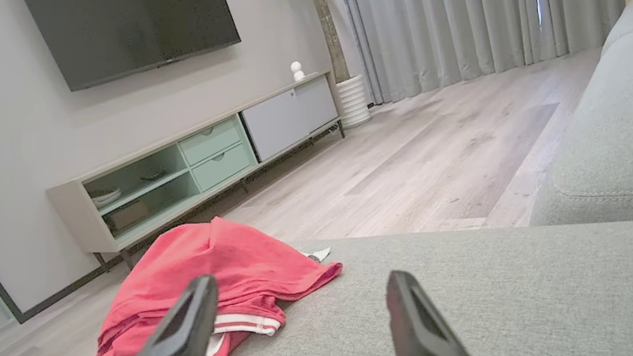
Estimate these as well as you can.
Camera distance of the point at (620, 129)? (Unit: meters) 0.59 meters
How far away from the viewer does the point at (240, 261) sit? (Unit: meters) 0.39 meters
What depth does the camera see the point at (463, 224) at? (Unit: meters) 1.26 meters
